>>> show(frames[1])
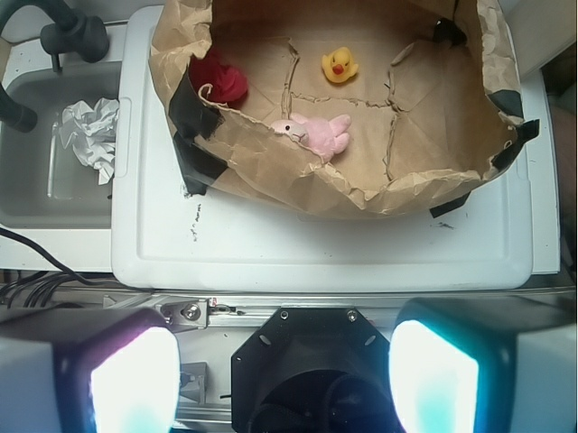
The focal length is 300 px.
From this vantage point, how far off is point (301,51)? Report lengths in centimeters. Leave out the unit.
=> 29.3
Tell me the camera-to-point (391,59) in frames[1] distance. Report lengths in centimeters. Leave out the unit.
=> 28.9
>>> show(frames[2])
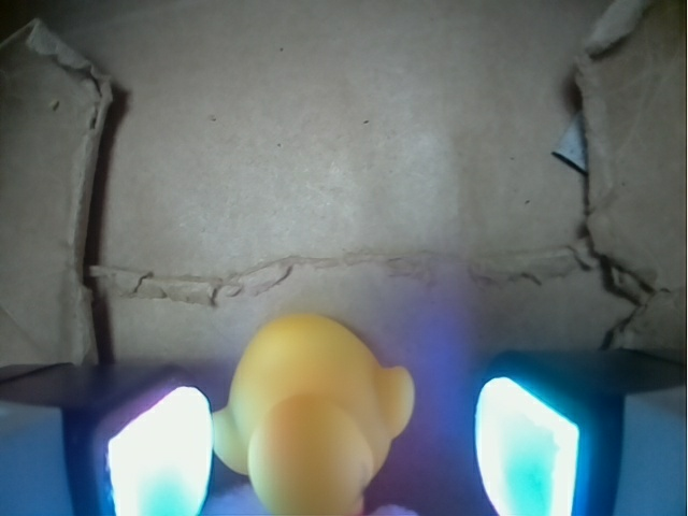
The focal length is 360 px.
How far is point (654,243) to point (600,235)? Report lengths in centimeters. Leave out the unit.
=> 1.2
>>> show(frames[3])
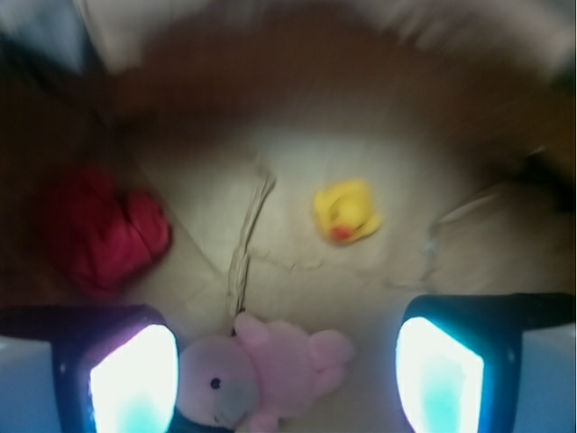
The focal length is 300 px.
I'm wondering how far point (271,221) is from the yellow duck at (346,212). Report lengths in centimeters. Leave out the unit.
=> 4.2
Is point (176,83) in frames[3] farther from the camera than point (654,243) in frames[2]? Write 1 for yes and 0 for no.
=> 1
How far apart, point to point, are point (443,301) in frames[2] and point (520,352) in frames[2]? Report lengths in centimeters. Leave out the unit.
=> 1.7
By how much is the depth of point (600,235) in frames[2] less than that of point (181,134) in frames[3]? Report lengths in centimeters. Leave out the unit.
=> 10.2
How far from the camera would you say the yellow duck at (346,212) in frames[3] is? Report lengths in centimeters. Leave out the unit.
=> 14.6
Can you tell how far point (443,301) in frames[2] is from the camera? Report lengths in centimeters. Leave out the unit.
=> 6.8
